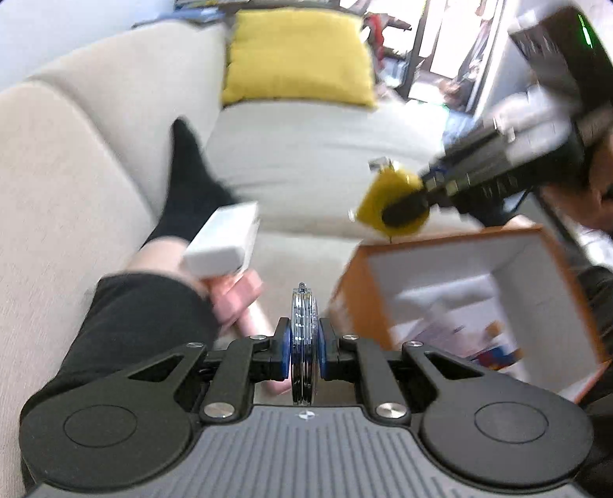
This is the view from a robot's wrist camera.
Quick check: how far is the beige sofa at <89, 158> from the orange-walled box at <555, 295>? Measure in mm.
593 mm or so.
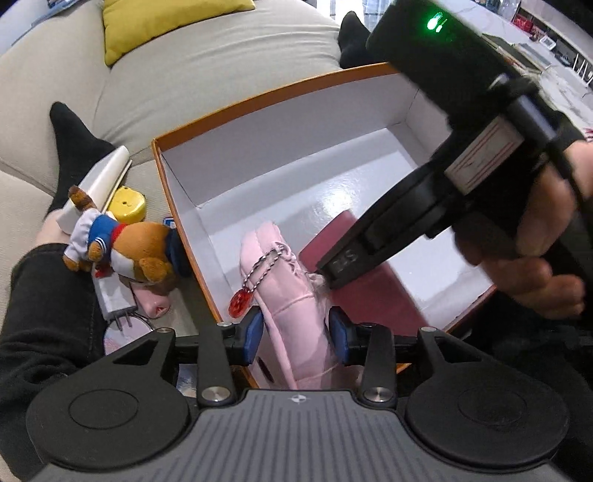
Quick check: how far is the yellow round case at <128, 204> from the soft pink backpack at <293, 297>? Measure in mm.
240 mm or so.
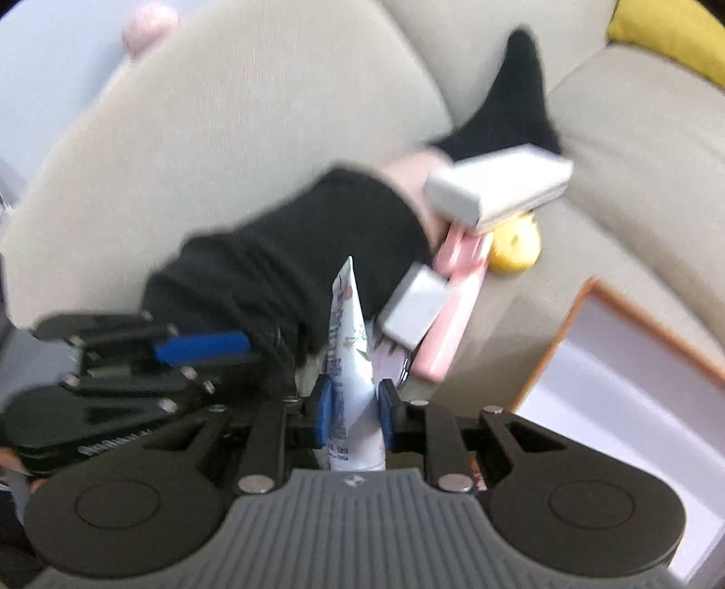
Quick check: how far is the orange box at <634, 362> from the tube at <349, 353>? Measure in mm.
183 mm or so.
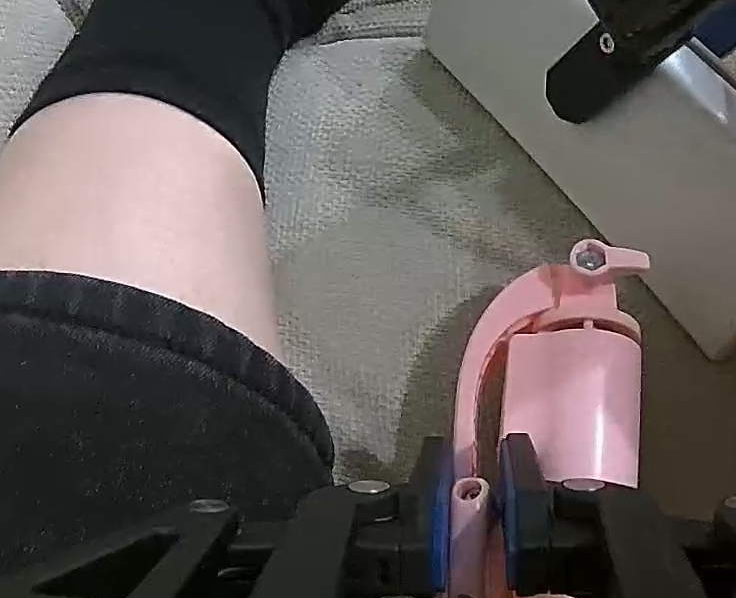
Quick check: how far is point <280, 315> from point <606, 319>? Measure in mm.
105 mm or so.
